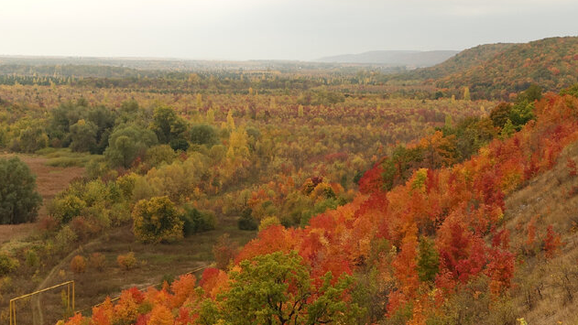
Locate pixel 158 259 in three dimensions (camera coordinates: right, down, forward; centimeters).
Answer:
(-1778, 1386, 7516)

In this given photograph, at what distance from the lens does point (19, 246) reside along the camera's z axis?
76517mm

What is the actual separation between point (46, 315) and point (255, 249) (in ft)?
86.7

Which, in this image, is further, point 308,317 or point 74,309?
point 74,309

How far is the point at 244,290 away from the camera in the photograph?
2863 centimetres

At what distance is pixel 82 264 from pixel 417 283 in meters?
54.9

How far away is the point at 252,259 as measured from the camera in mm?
33537

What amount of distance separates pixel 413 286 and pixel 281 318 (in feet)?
25.4

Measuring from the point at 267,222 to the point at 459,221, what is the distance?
146 ft

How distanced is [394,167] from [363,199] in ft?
24.3

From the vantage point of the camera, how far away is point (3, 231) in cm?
8380

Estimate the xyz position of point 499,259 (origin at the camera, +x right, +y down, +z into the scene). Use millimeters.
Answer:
(10388, 4765, 24111)

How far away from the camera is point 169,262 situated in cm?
7428

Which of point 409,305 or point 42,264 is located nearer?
point 409,305

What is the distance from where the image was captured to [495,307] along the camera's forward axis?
70.0ft

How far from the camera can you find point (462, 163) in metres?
55.7

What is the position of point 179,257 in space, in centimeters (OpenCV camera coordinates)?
(-1514, 1372, 7556)

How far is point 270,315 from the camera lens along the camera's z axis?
28.7m

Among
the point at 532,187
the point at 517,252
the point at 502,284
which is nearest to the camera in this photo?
the point at 502,284

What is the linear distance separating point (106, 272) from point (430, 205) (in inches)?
1867

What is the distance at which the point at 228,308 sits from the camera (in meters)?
28.9

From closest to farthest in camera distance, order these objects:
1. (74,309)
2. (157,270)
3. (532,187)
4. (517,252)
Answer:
1. (517,252)
2. (532,187)
3. (74,309)
4. (157,270)
